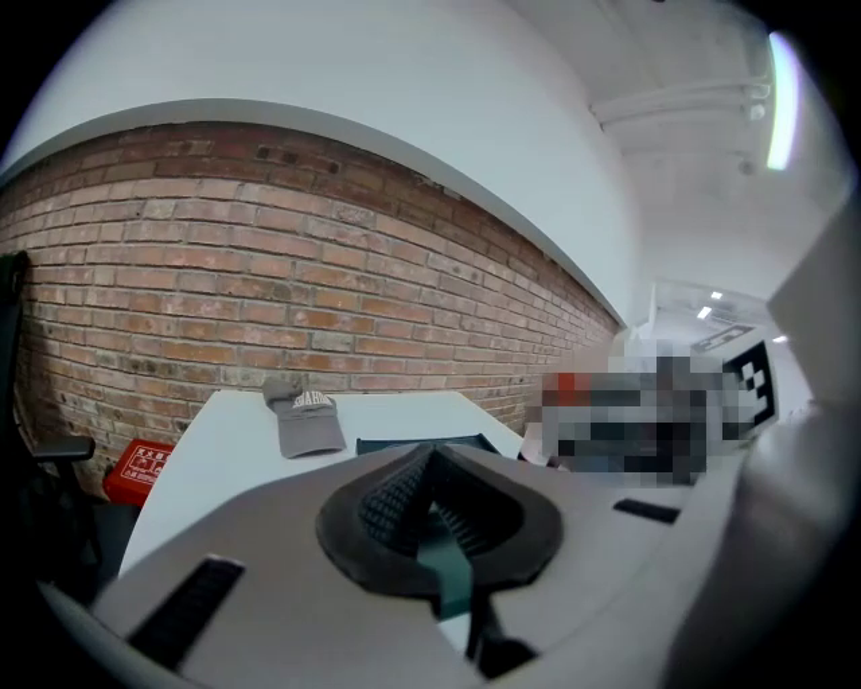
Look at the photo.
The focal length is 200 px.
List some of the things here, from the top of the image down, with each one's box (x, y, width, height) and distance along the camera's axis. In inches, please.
- gray baseball cap: [262, 381, 84, 78]; 13.2 in
- dark green object: [357, 433, 142, 22]; 11.5 in

